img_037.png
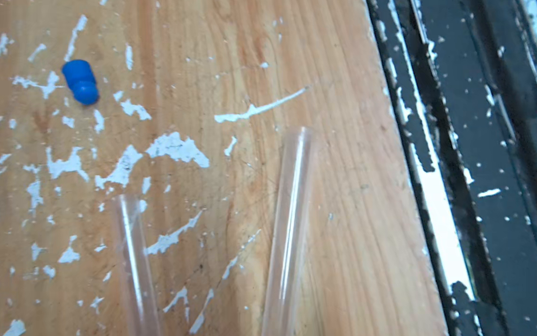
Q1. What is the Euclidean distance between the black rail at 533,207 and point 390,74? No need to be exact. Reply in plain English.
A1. Measured point to point, the black rail at 533,207 and point 390,74 are 8 cm apart.

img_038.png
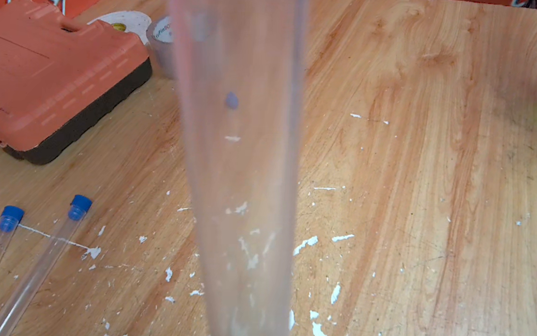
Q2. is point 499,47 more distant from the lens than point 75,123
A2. Yes.

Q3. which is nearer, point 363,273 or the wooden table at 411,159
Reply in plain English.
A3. Between point 363,273 and the wooden table at 411,159, the one closer to the camera is point 363,273.

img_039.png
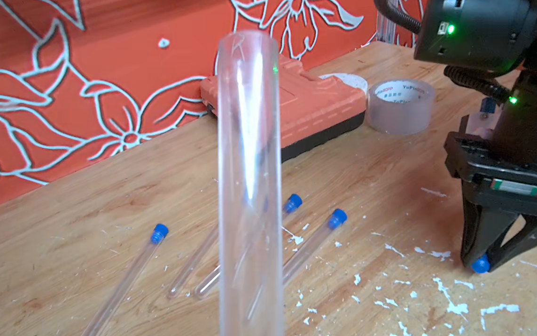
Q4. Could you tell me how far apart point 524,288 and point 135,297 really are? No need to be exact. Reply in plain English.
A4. A straight line from point 524,288 to point 135,297 would be 36 cm long.

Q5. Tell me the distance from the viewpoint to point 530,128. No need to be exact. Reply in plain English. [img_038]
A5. The camera depth at point 530,128 is 34 cm.

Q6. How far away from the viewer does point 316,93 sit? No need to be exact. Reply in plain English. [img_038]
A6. Looking through the camera, point 316,93 is about 40 cm away.

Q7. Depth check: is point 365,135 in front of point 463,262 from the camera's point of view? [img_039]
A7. No.

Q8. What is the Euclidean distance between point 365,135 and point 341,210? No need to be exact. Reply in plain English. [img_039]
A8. The estimated distance from point 341,210 to point 365,135 is 18 cm.

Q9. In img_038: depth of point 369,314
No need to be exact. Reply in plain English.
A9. The image puts point 369,314 at a depth of 23 cm.

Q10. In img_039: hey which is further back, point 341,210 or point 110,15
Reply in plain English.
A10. From the camera's viewpoint, the farther of point 341,210 and point 110,15 is point 110,15.

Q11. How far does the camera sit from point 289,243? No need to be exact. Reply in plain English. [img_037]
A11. From the lens, point 289,243 is about 15 cm away.

